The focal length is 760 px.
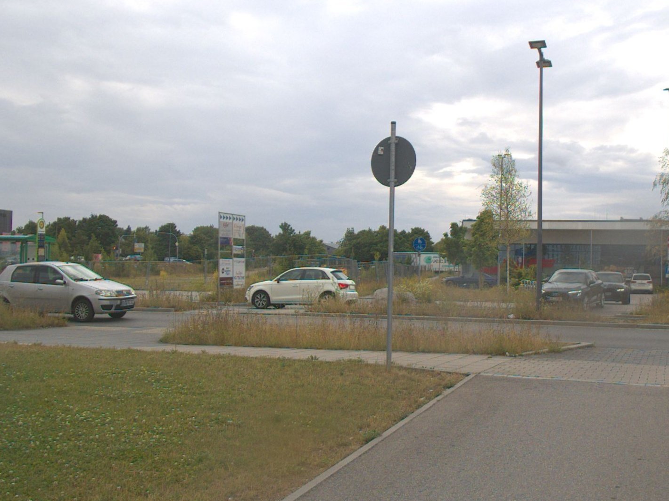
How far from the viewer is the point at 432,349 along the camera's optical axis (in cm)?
1252

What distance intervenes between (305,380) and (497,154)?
28.7 metres

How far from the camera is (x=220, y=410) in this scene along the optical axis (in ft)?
23.0

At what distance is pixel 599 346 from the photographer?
14.5 m

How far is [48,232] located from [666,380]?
3084 cm

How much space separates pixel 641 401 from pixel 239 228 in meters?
25.5

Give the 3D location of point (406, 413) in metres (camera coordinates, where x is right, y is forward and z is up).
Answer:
(0.67, 7.09, -1.45)

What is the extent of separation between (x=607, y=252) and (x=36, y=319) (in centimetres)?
6691

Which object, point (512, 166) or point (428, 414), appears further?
point (512, 166)

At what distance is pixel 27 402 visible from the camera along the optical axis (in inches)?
278

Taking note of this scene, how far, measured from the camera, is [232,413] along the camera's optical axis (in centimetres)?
702

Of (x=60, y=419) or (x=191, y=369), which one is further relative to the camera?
(x=191, y=369)

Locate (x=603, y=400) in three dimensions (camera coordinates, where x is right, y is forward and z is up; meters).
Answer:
(2.75, 7.65, -1.47)

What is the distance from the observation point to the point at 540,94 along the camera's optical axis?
2052cm

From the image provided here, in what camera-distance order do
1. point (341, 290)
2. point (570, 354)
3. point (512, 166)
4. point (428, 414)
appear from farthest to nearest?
1. point (512, 166)
2. point (341, 290)
3. point (570, 354)
4. point (428, 414)

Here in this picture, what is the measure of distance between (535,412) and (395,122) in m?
3.74

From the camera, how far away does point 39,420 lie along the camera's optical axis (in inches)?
251

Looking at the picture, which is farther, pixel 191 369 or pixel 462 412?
pixel 191 369

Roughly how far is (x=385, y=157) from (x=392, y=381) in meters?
2.59

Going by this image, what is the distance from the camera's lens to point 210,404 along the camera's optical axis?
7.22 metres

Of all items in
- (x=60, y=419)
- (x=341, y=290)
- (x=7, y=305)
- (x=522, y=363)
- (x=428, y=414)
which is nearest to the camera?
(x=60, y=419)

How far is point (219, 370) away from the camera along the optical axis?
9311mm

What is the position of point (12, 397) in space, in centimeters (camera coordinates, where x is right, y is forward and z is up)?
(-303, 743, -132)
